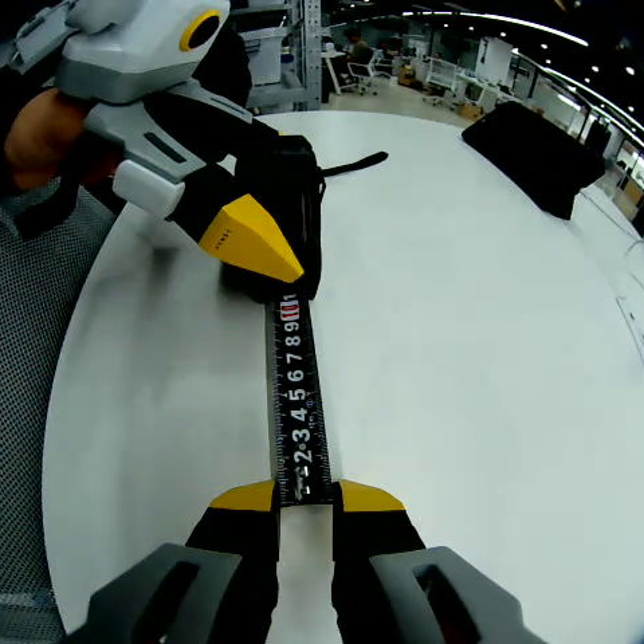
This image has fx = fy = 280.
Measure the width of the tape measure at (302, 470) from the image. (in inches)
0.8

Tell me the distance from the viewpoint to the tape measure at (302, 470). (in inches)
4.2

